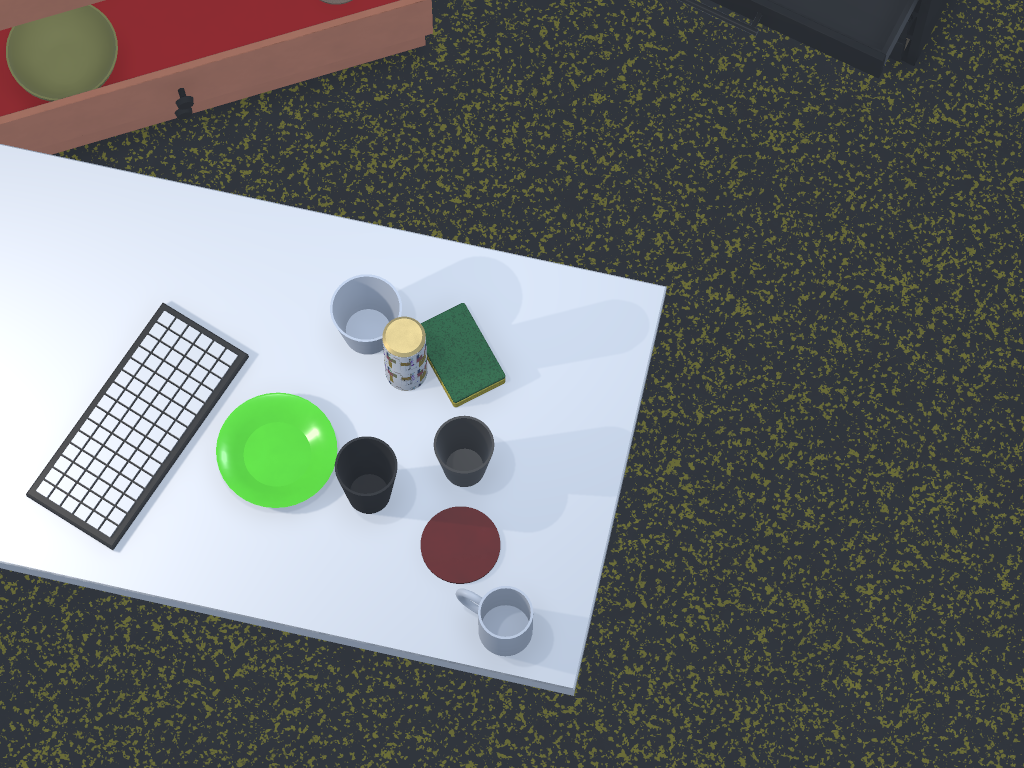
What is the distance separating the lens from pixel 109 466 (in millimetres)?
4538

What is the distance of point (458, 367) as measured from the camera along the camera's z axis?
457.1cm

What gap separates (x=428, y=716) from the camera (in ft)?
17.668

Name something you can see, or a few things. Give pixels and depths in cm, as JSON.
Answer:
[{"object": "cup", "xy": [464, 449], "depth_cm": 455.7}, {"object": "keyboard", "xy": [137, 426], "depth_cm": 455.2}]

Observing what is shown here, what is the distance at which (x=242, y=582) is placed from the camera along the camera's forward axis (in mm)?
4504

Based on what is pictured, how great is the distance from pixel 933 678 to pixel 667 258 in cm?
76.8

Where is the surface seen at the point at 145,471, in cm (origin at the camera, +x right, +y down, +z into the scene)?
(-45.5, 10.9, 453.6)

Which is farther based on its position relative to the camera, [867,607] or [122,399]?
[867,607]

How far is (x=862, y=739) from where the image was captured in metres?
5.376

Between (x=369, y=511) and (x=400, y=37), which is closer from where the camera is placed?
(x=369, y=511)

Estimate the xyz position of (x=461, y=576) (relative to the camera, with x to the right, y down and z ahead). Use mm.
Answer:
(-62, 237, 4503)

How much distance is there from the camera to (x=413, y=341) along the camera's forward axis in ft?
14.652

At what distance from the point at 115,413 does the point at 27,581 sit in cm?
95.7

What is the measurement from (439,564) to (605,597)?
38.18 inches

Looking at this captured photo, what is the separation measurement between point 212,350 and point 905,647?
52.95 inches

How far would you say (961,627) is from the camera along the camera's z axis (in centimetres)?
543.3

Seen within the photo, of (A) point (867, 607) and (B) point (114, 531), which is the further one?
(A) point (867, 607)

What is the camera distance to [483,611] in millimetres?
4457
